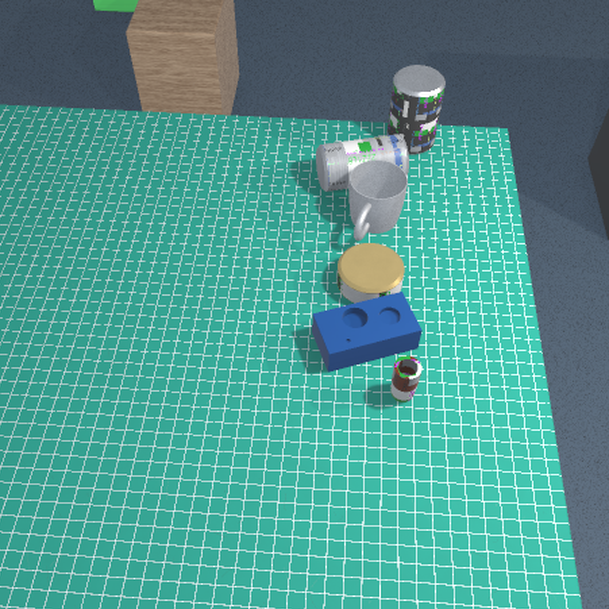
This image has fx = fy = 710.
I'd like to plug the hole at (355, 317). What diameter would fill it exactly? about 3.1 cm
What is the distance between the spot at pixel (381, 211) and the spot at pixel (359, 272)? about 10.1 cm
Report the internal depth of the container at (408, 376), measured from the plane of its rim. about 5.2 cm
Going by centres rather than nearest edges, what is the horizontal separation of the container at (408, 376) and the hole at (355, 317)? about 9.7 cm
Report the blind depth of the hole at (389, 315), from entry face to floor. about 0.6 cm
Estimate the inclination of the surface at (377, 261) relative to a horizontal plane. about 0°
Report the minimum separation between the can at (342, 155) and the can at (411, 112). about 2.0 cm
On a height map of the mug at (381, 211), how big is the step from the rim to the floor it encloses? about 6.6 cm
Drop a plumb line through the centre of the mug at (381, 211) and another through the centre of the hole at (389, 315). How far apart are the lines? about 20.5 cm
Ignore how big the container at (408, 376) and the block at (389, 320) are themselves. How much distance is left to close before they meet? about 3.7 cm
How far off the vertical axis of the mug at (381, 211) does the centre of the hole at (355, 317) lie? about 21.2 cm
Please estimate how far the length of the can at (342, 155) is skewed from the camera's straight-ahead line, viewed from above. about 78°
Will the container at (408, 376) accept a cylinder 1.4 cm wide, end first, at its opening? yes
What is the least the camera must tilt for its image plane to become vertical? about 52°
